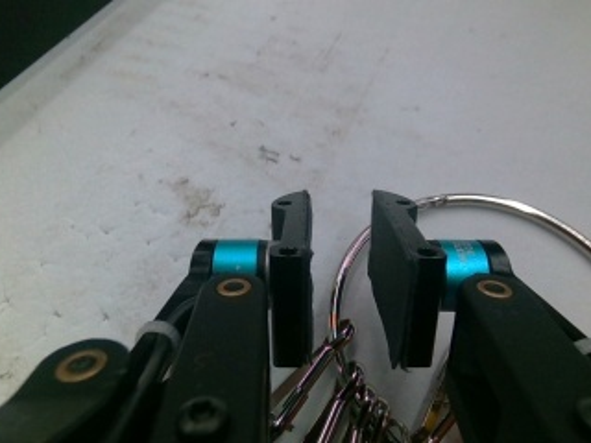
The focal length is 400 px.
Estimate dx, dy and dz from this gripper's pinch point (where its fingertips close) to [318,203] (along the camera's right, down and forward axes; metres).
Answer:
(-0.005, -0.013, 0.020)

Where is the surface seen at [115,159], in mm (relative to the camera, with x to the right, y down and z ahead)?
(-65, -22, 146)

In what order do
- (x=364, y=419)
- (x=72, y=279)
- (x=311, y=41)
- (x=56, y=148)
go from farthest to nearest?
(x=311, y=41) → (x=56, y=148) → (x=72, y=279) → (x=364, y=419)

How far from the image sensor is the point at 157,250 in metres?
0.126

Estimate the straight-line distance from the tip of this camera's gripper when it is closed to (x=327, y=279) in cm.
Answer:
1.2

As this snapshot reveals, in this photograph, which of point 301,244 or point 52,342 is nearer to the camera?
point 301,244

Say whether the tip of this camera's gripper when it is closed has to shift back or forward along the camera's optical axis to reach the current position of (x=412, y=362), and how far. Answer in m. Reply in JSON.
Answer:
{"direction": "back", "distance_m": 0.034}

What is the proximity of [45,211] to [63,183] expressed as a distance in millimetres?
12

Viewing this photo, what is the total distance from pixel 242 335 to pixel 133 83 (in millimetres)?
142

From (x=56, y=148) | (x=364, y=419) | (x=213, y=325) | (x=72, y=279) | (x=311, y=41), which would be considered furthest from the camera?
(x=311, y=41)

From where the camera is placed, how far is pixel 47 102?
6.37 inches

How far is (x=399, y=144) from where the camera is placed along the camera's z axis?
146 millimetres

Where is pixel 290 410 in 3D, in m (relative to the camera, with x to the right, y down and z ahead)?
(-0.001, 0.046, 0.098)

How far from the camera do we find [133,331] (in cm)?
11.3

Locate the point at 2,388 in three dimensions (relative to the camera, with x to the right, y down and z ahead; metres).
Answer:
(-0.077, 0.044, 0.106)

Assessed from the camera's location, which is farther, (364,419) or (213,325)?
(364,419)

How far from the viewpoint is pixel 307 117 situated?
15.4 cm

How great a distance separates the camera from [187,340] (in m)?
0.059

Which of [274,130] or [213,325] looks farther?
[274,130]

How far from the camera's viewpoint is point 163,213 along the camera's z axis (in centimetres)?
13.3

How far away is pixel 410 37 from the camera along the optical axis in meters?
0.179

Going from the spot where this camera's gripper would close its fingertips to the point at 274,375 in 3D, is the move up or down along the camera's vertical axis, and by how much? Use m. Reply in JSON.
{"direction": "down", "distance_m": 0.033}

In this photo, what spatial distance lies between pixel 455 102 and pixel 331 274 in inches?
3.54

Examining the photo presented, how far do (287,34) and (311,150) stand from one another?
70mm

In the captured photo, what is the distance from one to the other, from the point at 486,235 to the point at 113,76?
158 millimetres

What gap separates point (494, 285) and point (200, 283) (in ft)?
0.181

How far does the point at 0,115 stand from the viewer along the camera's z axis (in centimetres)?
15.9
